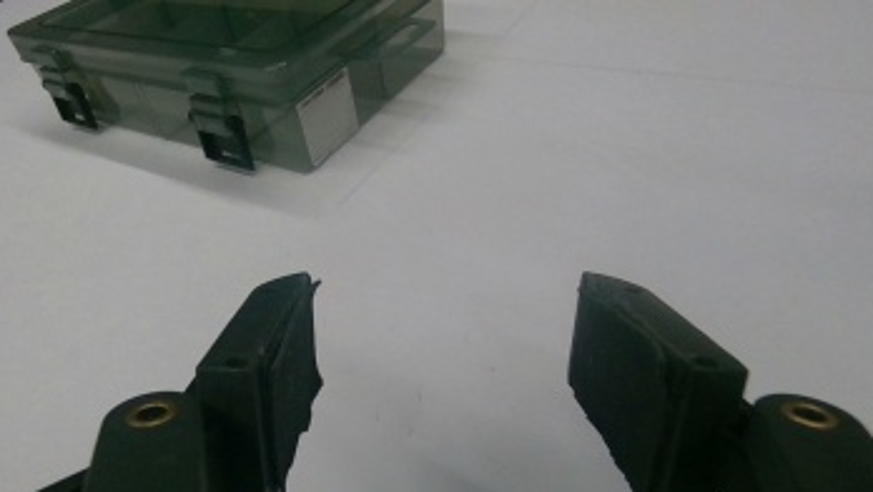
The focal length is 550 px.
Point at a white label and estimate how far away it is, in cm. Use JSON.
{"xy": [324, 109], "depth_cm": 22.7}
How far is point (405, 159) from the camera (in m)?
0.235
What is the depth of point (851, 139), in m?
0.204
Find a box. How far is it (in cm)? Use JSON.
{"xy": [247, 79], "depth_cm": 20.7}
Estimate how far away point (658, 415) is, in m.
0.075
